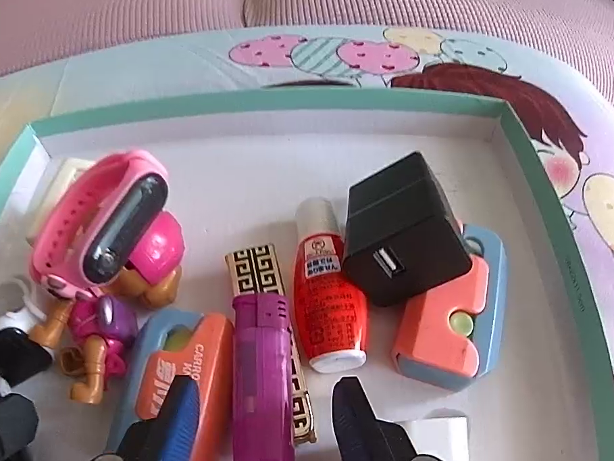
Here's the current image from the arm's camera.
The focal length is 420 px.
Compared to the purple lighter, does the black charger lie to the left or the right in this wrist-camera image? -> right
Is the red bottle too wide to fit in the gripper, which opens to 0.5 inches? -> yep
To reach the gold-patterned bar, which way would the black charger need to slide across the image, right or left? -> left
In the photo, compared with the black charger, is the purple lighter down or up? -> down
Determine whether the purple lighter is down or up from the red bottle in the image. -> down
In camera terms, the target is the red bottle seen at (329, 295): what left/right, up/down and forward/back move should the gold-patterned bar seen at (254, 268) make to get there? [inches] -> right: 1.1 inches, then down: 0.4 inches, then back: 0.5 inches
